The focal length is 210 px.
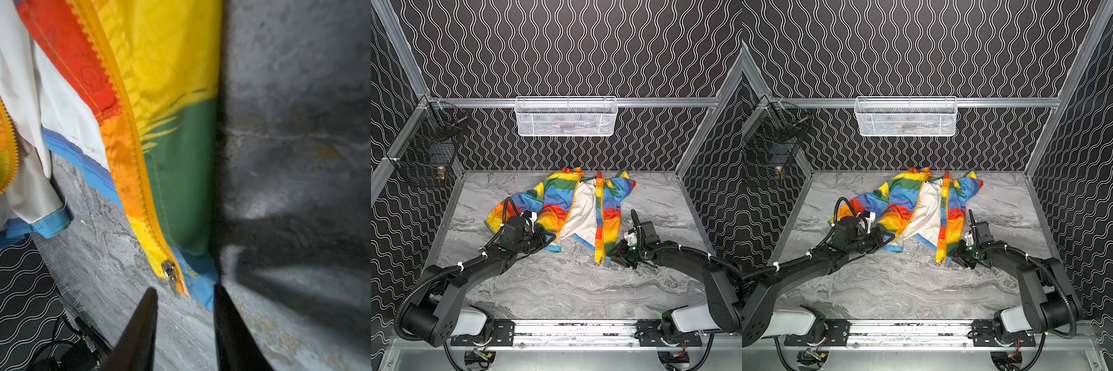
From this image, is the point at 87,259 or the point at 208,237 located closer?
the point at 208,237

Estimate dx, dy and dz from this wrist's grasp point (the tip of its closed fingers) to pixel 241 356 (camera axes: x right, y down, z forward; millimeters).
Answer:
(17, -3, -36)

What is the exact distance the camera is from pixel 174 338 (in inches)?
7.08

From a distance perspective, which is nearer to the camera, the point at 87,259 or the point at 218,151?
the point at 218,151

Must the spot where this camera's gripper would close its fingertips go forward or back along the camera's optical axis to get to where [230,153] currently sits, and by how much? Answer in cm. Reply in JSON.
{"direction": "back", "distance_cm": 1.8}

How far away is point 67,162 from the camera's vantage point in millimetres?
190

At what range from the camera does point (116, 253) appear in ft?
0.652

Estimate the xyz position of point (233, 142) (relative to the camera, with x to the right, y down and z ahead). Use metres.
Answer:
(0.017, -0.015, 0.075)

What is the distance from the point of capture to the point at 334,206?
0.062m

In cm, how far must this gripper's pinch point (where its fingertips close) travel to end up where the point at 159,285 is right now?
7.1

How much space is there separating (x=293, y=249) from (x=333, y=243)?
1.3cm

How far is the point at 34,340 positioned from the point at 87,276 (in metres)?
0.547

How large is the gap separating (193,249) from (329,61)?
7.7cm

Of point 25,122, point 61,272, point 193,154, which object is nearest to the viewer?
point 193,154

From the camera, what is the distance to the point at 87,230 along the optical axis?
22.9 centimetres

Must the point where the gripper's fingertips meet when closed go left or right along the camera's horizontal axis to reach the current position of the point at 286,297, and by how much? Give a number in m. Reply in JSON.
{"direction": "right", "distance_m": 0.042}

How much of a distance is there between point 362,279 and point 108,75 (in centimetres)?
10.7

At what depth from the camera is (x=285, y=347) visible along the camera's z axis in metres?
0.097

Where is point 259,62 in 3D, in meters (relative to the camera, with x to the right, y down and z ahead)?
(0.021, -0.033, 0.059)

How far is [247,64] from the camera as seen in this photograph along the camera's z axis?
61 millimetres

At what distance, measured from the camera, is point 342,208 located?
6.1cm

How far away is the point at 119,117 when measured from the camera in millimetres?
85

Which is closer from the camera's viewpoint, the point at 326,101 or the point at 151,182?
the point at 326,101

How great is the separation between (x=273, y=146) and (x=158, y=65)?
43 millimetres

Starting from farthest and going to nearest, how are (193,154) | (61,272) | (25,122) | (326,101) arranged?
(61,272) > (25,122) > (193,154) > (326,101)

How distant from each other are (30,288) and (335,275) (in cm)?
82.5

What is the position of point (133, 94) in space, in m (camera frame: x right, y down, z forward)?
(-0.018, -0.030, 0.073)
